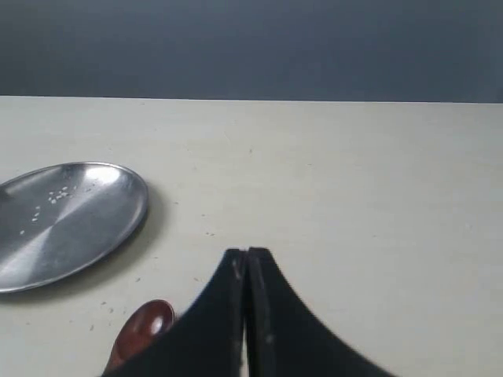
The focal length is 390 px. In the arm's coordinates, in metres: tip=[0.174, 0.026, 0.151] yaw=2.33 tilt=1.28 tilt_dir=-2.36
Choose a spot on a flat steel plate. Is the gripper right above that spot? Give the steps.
Flat steel plate: pixel (67, 222)
Where the gripper would land: below the image
Gap right in the image ≈ -0.202 m
Gap up in the image ≈ 0.223 m
Image right, in the arm's axes = (cos(yaw), sin(yaw)) = (cos(2.33), sin(2.33)) = (-0.688, 0.725)
Image up, in the arm's axes = (-sin(yaw), cos(yaw)) = (-0.725, -0.688)
Move = gap right × image right + gap up × image up = -0.202 × (-0.688, 0.725) + 0.223 × (-0.725, -0.688) = (-0.023, -0.300) m
Goal = tip + move = (0.174, 0.026) + (-0.023, -0.300) = (0.151, -0.274) m
Length of the move = √((-0.023)² + (-0.300)²) = 0.301 m
Lined up (within 0.02 m)? 0.301 ≥ 0.02, so no
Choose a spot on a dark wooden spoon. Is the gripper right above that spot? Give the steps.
Dark wooden spoon: pixel (142, 328)
Where the gripper would land: below the image
Gap right in the image ≈ -0.086 m
Gap up in the image ≈ 0.085 m
Image right, in the arm's axes = (cos(yaw), sin(yaw)) = (cos(2.33), sin(2.33)) = (-0.688, 0.725)
Image up, in the arm's axes = (-sin(yaw), cos(yaw)) = (-0.725, -0.688)
Move = gap right × image right + gap up × image up = -0.086 × (-0.688, 0.725) + 0.085 × (-0.725, -0.688) = (-0.002, -0.121) m
Goal = tip + move = (0.174, 0.026) + (-0.002, -0.121) = (0.172, -0.095) m
Length of the move = √((-0.002)² + (-0.121)²) = 0.121 m
Lined up (within 0.02 m)? 0.121 ≥ 0.02, so no
